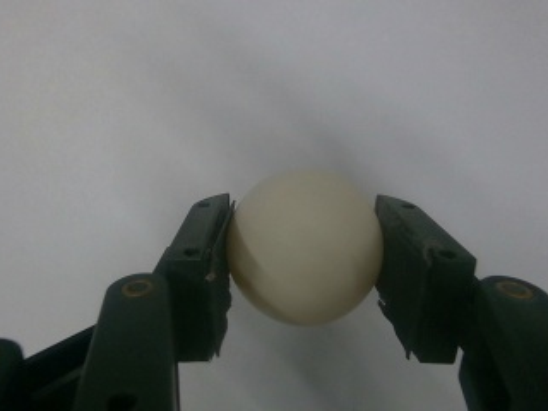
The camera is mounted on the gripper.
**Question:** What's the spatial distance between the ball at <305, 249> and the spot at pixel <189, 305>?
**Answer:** 2.8 cm

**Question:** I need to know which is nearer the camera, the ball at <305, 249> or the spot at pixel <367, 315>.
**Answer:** the ball at <305, 249>

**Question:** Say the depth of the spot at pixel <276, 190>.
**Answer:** 9.0 cm

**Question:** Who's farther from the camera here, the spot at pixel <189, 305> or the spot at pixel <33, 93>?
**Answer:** the spot at pixel <33, 93>

